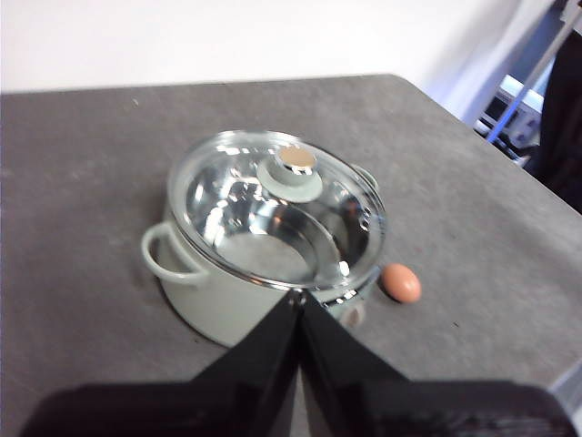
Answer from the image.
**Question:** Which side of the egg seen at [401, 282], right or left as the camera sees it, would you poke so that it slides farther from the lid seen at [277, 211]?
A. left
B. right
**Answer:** A.

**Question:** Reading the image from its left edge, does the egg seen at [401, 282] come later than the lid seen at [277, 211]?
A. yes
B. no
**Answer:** A.

